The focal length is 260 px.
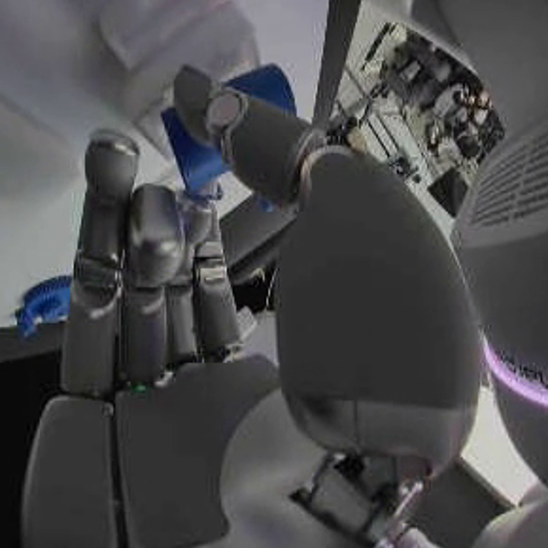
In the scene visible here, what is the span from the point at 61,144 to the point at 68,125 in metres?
0.011

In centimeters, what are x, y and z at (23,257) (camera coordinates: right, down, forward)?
(-17.8, 0.1, 12.7)

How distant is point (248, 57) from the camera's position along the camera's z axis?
12.1 cm

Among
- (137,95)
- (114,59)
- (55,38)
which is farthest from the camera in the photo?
(137,95)

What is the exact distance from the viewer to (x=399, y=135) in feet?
8.683

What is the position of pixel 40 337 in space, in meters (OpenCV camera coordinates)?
(-0.341, 0.096, 0.279)

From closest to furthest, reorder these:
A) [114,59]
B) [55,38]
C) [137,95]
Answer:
[55,38]
[114,59]
[137,95]

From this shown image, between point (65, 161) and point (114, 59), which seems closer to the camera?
point (114, 59)

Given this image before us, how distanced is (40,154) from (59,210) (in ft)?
0.152

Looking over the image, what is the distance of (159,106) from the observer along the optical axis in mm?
109

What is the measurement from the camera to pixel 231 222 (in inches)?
14.98

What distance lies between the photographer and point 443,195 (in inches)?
107.80

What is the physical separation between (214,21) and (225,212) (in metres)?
0.243

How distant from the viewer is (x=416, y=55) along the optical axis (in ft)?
5.617

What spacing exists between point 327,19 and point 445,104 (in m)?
2.667

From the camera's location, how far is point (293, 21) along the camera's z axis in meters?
0.116

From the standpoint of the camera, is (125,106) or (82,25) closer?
(82,25)

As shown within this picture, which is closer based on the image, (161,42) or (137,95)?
(161,42)

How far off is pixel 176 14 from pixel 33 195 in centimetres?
11.1

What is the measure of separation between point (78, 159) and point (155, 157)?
0.168 feet

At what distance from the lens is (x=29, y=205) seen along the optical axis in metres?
0.098

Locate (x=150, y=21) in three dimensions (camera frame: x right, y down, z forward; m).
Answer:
(-0.045, -0.073, 0.066)

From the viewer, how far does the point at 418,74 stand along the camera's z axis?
1.899m
